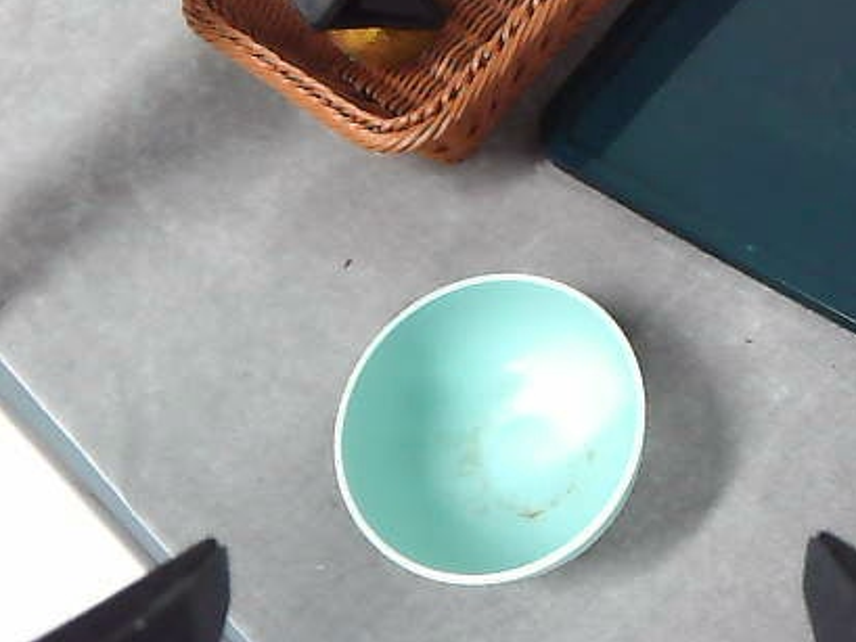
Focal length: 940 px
Q1. Would the basket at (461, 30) remain out ahead of the end effector after it moves 96 centimeters forward?
(1) Yes (2) No
A1. 2

Q2. Using the camera on my hand, how far up or down is the basket from where I point?
(1) down by 4 centimeters (2) up by 4 centimeters
A2. 2

Q3. Estimate the distance from the fingertips to the bowl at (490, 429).
(1) 14 centimeters (2) 28 centimeters
A3. 2

